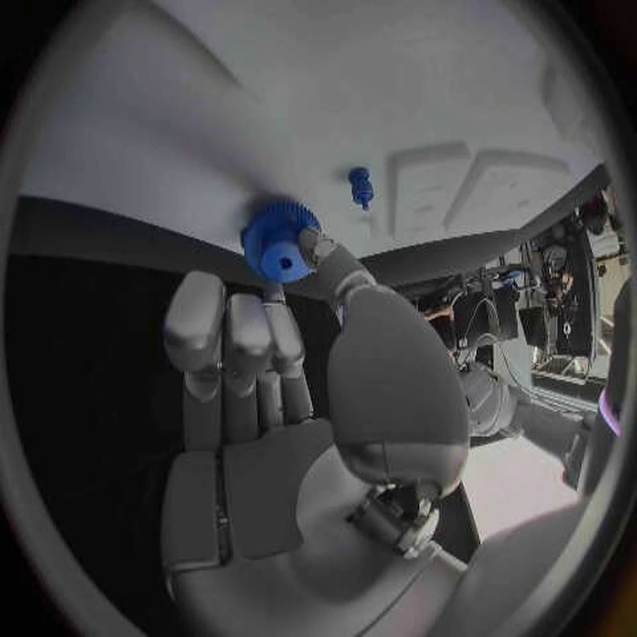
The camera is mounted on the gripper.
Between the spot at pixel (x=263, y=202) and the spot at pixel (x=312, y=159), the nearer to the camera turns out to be the spot at pixel (x=312, y=159).
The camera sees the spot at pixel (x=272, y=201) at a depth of five inches.
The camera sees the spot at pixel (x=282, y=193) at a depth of four inches.
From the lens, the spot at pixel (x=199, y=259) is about seven inches away.
